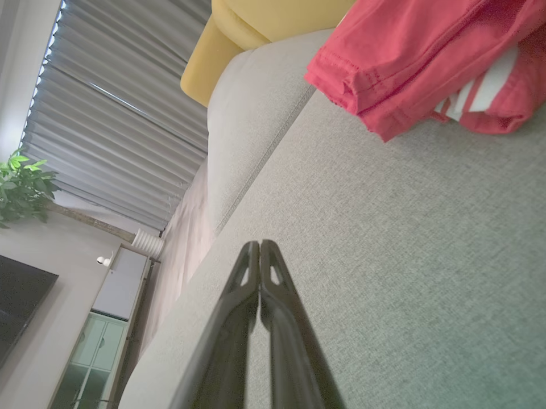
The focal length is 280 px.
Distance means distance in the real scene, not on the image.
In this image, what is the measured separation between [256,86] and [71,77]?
11.351 ft

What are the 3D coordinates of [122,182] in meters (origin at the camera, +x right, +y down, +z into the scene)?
(-2.086, -0.306, 3.797)

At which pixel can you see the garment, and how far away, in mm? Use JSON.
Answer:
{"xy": [404, 50], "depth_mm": 159}

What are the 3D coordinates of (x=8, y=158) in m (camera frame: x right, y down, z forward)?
(-3.237, -0.573, 3.209)

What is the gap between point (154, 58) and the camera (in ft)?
10.758

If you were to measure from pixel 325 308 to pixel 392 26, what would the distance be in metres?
0.182

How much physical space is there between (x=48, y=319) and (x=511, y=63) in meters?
3.118

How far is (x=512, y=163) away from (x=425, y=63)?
0.068 meters

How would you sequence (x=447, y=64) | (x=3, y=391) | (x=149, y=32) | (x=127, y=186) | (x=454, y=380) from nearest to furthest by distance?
(x=454, y=380)
(x=447, y=64)
(x=3, y=391)
(x=149, y=32)
(x=127, y=186)

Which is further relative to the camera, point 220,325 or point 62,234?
point 62,234

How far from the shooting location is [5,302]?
2044 mm

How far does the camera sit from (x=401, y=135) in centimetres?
21.0

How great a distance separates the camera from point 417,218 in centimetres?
17.0

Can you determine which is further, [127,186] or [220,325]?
[127,186]

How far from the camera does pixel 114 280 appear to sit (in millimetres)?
2540

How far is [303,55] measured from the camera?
627 millimetres

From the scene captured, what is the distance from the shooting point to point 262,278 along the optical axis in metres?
0.081

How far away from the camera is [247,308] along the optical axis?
0.234ft
